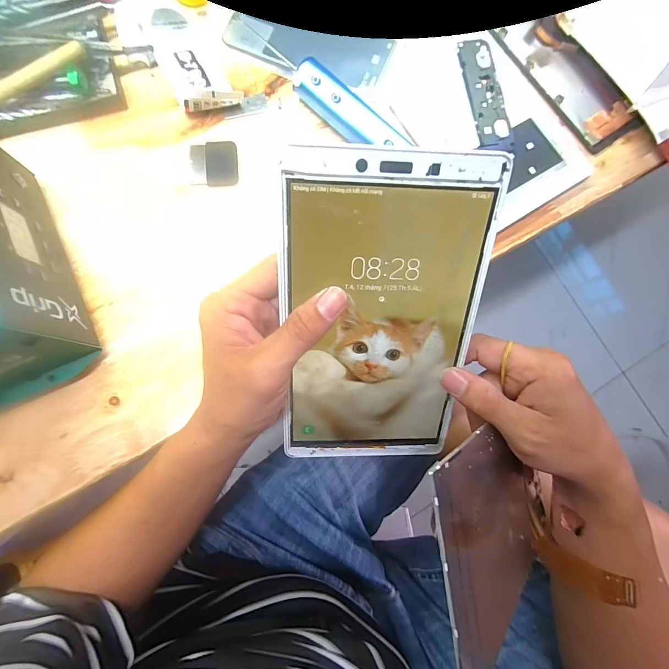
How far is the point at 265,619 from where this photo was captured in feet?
0.984

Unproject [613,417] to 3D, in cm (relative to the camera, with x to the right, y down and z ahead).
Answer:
(80.7, 24.0, 97.1)

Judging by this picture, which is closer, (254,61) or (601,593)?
(601,593)

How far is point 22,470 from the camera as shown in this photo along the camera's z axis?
0.230m

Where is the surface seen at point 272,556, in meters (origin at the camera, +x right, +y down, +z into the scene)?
(-0.065, 0.231, 0.349)

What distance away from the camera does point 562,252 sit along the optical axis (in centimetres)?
225.1

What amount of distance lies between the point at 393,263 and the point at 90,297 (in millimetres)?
229

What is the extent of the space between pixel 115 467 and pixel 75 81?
29.4 cm

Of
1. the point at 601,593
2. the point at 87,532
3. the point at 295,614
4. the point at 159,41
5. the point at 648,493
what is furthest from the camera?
the point at 648,493

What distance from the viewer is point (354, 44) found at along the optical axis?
292mm

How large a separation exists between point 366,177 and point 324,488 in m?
0.335

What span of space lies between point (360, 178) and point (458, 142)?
0.180 metres

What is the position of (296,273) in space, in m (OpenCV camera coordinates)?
(-0.021, -0.034, 0.188)

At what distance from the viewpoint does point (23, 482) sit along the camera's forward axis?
229 millimetres

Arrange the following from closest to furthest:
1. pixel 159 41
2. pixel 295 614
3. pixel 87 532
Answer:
1. pixel 87 532
2. pixel 159 41
3. pixel 295 614

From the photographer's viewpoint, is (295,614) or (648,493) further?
(648,493)

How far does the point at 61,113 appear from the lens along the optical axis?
0.267m

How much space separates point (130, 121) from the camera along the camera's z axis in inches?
10.91

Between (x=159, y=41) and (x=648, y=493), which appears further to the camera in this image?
(x=648, y=493)

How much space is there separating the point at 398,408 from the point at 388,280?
96 mm

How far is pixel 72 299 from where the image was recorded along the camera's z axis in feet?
0.748

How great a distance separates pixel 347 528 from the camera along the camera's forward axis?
386 millimetres
